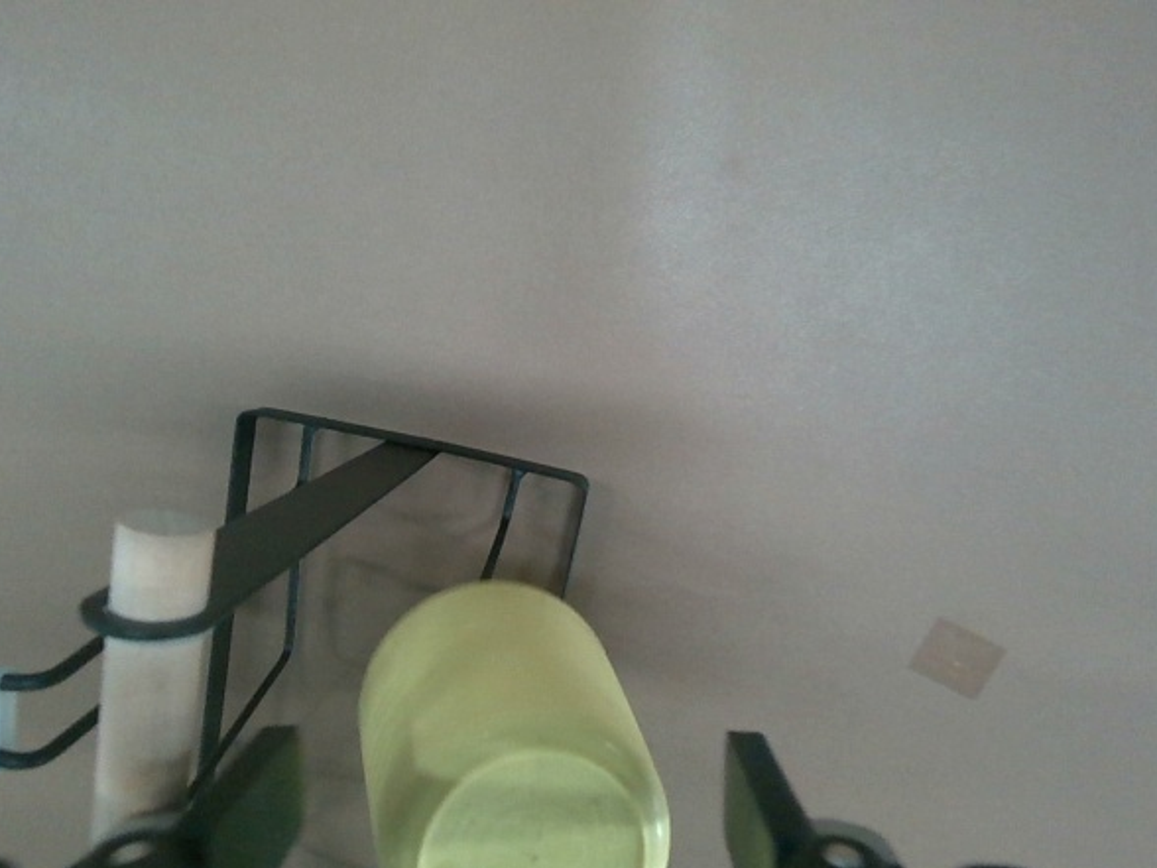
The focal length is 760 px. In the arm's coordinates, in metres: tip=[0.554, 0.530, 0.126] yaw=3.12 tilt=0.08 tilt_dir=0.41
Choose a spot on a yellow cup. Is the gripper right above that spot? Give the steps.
Yellow cup: pixel (518, 758)
Spot straight below the gripper: (521, 752)
Offset right in the picture ≈ 0.001 m
Offset up in the picture ≈ 0.006 m
Picture right, in the arm's axes = (cos(yaw), sin(yaw)) = (cos(3.12), sin(3.12)) = (-1.000, 0.022)
Picture up, in the arm's axes = (-sin(yaw), cos(yaw)) = (-0.022, -1.000)
Move = offset right × picture right + offset up × picture up = 0.001 × (-1.000, 0.022) + 0.006 × (-0.022, -1.000) = (-0.001, -0.006) m
New position = tip + move = (0.554, 0.530) + (-0.001, -0.006) = (0.553, 0.524) m
Distance to move = √((-0.001)² + (-0.006)²) = 0.006 m
Lined up (within 0.02 m)? 0.006 < 0.02, so yes
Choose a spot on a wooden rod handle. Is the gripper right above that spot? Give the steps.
Wooden rod handle: pixel (156, 648)
Spot straight below the gripper: (521, 752)
Offset right in the picture ≈ -0.045 m
Offset up in the picture ≈ 0.043 m
Picture right, in the arm's axes = (cos(yaw), sin(yaw)) = (cos(3.12), sin(3.12)) = (-1.000, 0.022)
Picture up, in the arm's axes = (-sin(yaw), cos(yaw)) = (-0.022, -1.000)
Move = offset right × picture right + offset up × picture up = -0.045 × (-1.000, 0.022) + 0.043 × (-0.022, -1.000) = (0.044, -0.044) m
New position = tip + move = (0.554, 0.530) + (0.044, -0.044) = (0.598, 0.486) m
Distance to move = √(0.044² + (-0.044)²) = 0.062 m
Lined up (within 0.02 m)? 0.062 ≥ 0.02, so no
